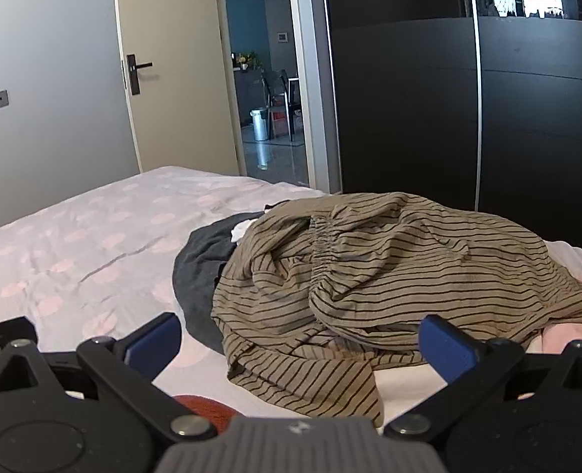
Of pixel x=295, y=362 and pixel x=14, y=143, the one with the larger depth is pixel x=14, y=143.
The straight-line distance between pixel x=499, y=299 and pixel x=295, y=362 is 0.8 ft.
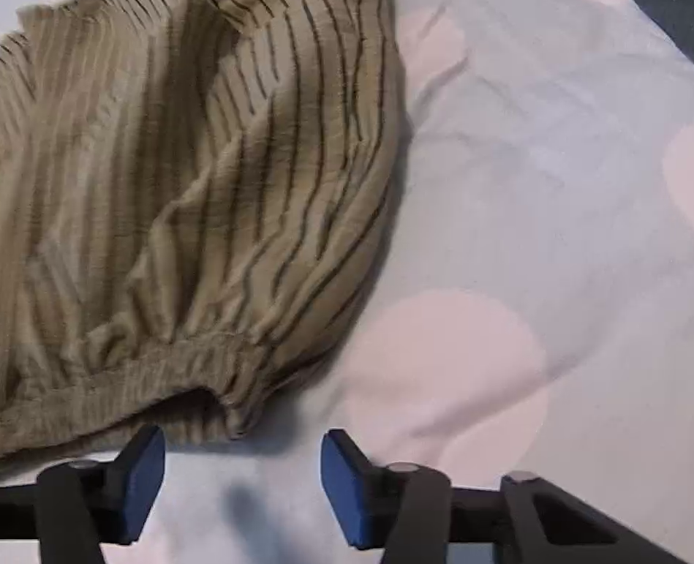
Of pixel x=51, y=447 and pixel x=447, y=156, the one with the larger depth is pixel x=447, y=156.
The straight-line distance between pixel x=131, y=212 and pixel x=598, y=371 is 0.6 ft.
